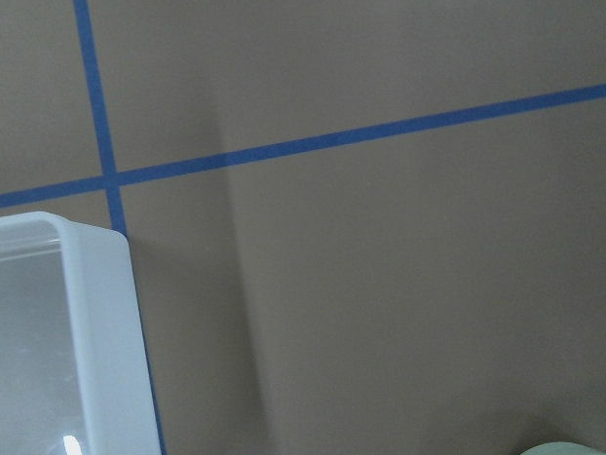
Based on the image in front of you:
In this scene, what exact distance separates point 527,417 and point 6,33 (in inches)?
18.53

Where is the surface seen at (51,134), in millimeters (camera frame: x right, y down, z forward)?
(-181, -67, 327)

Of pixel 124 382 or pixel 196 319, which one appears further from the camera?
pixel 196 319

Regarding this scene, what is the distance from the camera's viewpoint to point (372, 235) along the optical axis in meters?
0.329

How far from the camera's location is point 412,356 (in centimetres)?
32.9

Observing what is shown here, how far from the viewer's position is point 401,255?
0.329 m

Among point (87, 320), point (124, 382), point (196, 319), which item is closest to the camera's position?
point (87, 320)

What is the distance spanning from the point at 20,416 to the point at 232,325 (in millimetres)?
165

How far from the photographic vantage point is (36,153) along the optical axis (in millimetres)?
327

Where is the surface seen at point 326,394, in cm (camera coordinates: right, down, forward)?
(1.7, 12.1, 32.8)

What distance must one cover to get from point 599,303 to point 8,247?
42.8 centimetres

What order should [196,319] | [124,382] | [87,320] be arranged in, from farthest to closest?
[196,319] → [124,382] → [87,320]

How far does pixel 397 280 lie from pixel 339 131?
0.116m

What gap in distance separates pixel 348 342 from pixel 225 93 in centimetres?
20.1

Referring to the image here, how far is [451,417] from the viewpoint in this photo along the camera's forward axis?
328mm

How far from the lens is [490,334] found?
0.329 m

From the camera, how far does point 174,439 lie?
0.326 meters

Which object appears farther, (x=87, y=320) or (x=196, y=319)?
(x=196, y=319)

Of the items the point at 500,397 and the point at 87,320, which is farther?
the point at 500,397

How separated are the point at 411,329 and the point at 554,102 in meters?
0.197

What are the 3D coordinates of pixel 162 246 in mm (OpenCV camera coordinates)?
(-101, 14, 327)

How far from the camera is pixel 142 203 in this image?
32.7cm

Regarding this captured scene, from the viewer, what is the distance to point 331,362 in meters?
0.328
